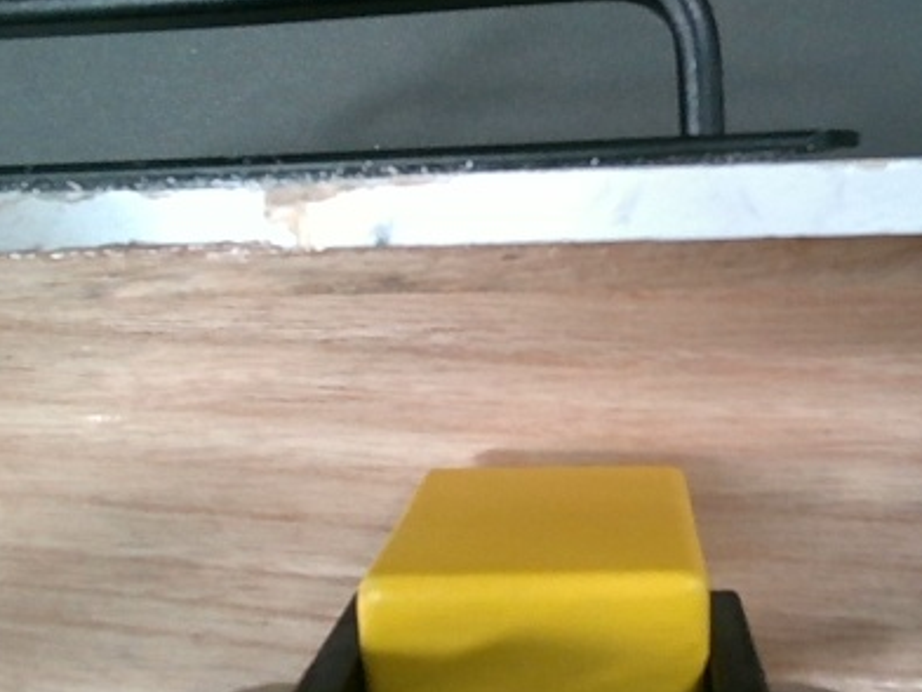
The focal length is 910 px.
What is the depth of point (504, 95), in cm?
27.1
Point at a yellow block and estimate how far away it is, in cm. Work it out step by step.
Location: (535, 667)
Opposite edges: (365, 673), (702, 673)
Span in the image = 702 − 365 = 337 px
Actual span ≈ 4.7 cm
Depth = focal length × actual span / span in the image = 910 × 4.7 / 337 = 12.7 cm
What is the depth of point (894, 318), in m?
0.170
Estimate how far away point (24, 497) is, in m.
0.192
